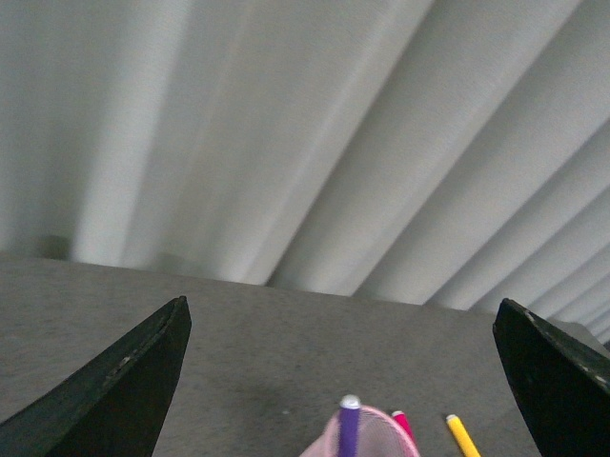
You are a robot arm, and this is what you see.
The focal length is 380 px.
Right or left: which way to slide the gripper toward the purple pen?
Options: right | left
right
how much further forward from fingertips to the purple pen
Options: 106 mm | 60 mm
106 mm
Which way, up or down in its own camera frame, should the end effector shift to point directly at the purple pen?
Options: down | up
down
